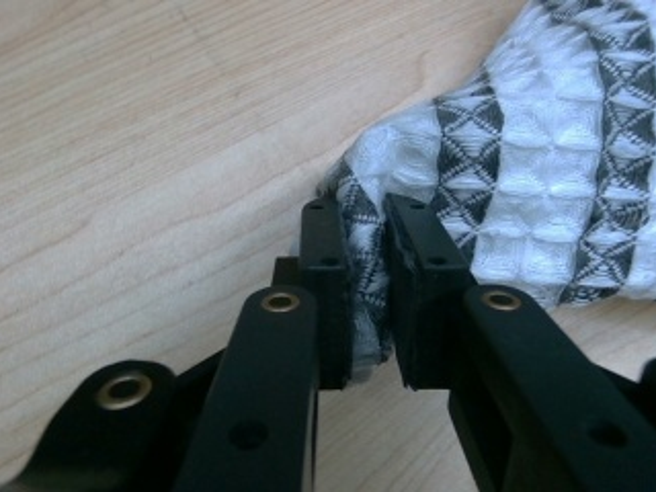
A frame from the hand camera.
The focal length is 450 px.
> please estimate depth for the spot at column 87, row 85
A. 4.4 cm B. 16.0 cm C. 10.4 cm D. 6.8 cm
B.
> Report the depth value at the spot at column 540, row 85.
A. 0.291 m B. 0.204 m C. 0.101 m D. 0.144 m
C.
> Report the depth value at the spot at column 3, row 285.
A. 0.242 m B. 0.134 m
B.
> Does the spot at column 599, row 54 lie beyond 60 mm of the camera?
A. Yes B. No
A.
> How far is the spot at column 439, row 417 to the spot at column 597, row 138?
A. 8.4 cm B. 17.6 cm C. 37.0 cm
A.
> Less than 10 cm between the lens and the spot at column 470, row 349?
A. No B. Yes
B.
